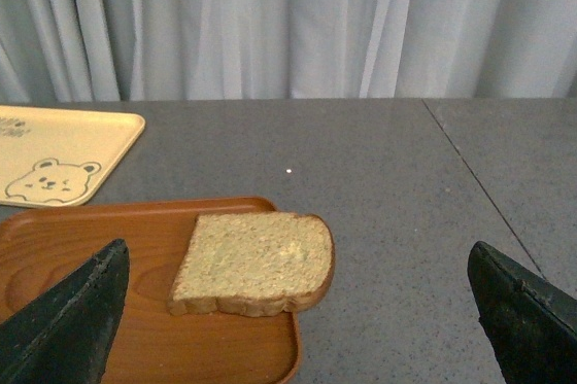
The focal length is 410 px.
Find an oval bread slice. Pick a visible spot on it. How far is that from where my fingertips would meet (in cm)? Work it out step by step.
Where the fingertips would meet: at (297, 252), depth ≈ 10.0 cm
Oval bread slice: at (251, 264), depth ≈ 36.8 cm
Forward = object depth - fingertip depth = 36.8 - 10.0 = 26.8 cm
Right of the fingertips ≈ -2.0 cm
Down from the fingertips ≈ 7.1 cm
Straight-line distance = √(forward² + right² + down²) = √(26.8² + (-2.0)² + 7.1²) = 27.8 cm
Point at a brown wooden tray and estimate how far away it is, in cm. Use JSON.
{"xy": [165, 356], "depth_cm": 32.5}
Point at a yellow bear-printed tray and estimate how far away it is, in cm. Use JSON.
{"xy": [2, 154], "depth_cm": 57.8}
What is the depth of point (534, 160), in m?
0.562
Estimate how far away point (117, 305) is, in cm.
9.2
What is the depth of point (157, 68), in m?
0.702
